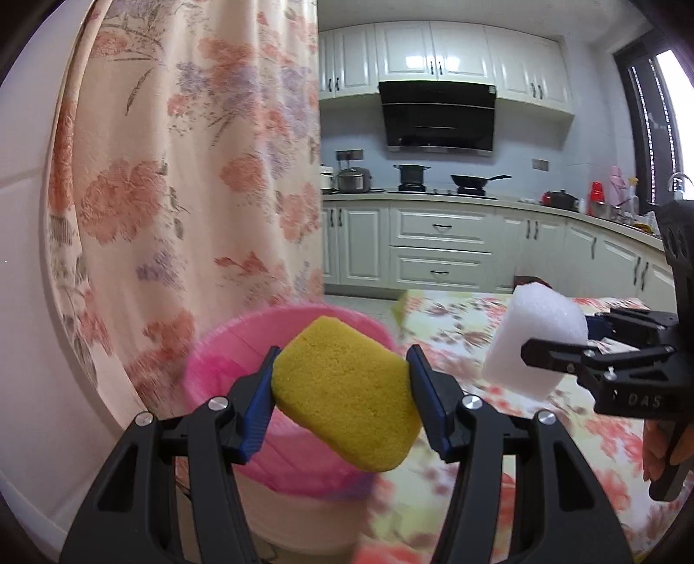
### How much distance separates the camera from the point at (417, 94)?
Approx. 158.9 cm.

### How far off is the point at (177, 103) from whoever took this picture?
Approx. 25.0 cm.

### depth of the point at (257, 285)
Approx. 45.5 cm.

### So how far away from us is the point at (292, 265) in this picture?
Approx. 59.7 cm.

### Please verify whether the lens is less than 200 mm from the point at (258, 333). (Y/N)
N.

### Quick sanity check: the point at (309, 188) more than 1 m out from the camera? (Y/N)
N.

